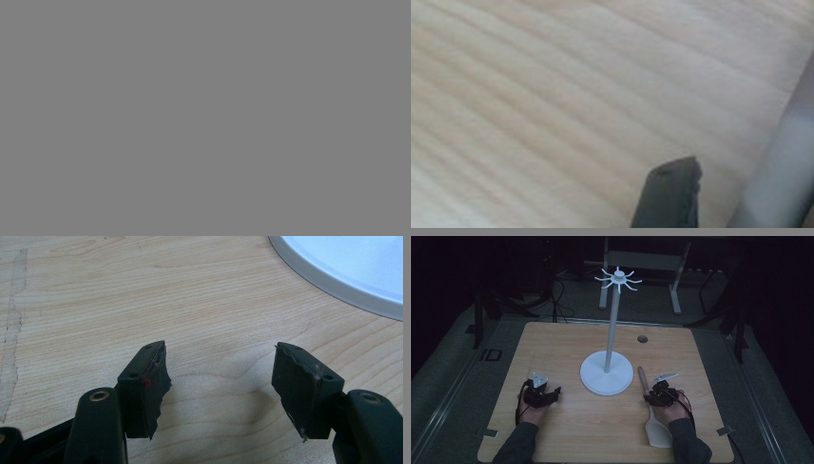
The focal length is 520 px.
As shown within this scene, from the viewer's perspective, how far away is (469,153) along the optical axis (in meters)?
0.141

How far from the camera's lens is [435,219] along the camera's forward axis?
136 mm

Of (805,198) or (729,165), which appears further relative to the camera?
(729,165)

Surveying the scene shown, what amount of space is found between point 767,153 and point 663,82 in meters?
0.046

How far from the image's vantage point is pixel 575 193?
130mm

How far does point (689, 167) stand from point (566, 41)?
0.066 metres

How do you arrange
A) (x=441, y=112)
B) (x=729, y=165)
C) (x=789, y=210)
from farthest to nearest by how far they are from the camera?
(x=441, y=112) → (x=729, y=165) → (x=789, y=210)

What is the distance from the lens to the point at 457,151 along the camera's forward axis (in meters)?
0.142

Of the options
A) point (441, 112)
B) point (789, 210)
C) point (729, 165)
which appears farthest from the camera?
point (441, 112)

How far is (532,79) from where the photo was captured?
0.145 metres

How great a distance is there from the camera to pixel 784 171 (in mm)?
91

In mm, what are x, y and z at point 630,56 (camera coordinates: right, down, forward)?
(5, -15, 141)

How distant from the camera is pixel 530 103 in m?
0.143

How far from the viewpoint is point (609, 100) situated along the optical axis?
0.138 meters

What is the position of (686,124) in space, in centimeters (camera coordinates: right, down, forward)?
(1.9, 0.3, 13.0)

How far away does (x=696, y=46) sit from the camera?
5.42 inches

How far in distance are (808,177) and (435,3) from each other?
0.119 metres

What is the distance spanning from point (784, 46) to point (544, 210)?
0.242 feet

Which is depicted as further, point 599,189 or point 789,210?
point 599,189

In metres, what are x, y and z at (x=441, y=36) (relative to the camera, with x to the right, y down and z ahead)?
(-0.046, -0.021, 0.158)

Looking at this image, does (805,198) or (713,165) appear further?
(713,165)

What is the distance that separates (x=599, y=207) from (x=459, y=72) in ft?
0.184
